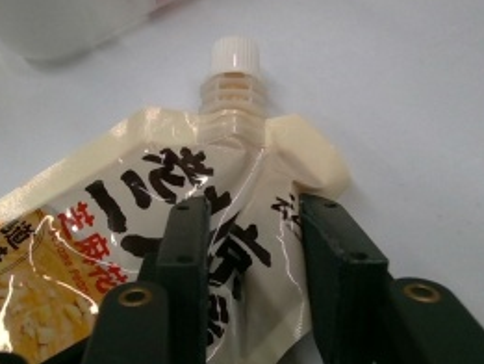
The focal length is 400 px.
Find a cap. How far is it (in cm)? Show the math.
Position in the image: (236, 56)
Endpoints: (212, 58), (258, 58)
Span in pixels = 258 - 212 = 46 px
True span ≈ 1.5 cm
Distance = focal length × true span / span in pixels = 400 × 1.5 / 46 = 13.0 cm
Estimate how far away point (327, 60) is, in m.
0.151
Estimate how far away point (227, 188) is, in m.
0.112
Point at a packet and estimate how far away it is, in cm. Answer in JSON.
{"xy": [0, 288], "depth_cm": 10.2}
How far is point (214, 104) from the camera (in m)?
0.127
